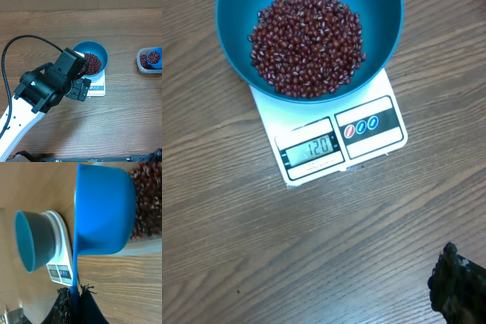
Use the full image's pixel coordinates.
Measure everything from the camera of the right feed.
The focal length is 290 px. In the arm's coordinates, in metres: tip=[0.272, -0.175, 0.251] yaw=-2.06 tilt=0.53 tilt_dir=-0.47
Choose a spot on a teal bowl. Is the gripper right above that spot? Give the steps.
Teal bowl: at (385, 28)
Where the gripper would land: (301, 206)
Error right in the picture ~ 0.081 m
Error up in the picture ~ 0.180 m
Picture right, in the arm's axes = (cos(yaw), sin(yaw)) = (cos(-2.06), sin(-2.06)) = (-0.470, -0.883)
Picture up, in the arm's axes = (-sin(yaw), cos(yaw)) = (0.883, -0.470)
Move = error right * picture right + error up * picture up = 0.081 * (-0.470, -0.883) + 0.180 * (0.883, -0.470) = (0.121, -0.156) m
New position = tip + move = (0.272, -0.175) + (0.121, -0.156) = (0.393, -0.331) m
Distance to move = sqrt(0.121**2 + (-0.156)**2) = 0.197 m
Lined up (within 0.02 m)? 0.197 >= 0.02, so no
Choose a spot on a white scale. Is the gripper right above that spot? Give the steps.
White scale: at (367, 127)
Where the gripper would land: (301, 206)
Error right in the picture ~ 0.075 m
Error up in the picture ~ 0.092 m
Picture right, in the arm's axes = (cos(yaw), sin(yaw)) = (cos(-2.06), sin(-2.06)) = (-0.470, -0.883)
Picture up, in the arm's axes = (-sin(yaw), cos(yaw)) = (0.883, -0.470)
Move = error right * picture right + error up * picture up = 0.075 * (-0.470, -0.883) + 0.092 * (0.883, -0.470) = (0.046, -0.109) m
New position = tip + move = (0.272, -0.175) + (0.046, -0.109) = (0.318, -0.284) m
Distance to move = sqrt(0.046**2 + (-0.109)**2) = 0.118 m
Lined up (within 0.02 m)? 0.118 >= 0.02, so no
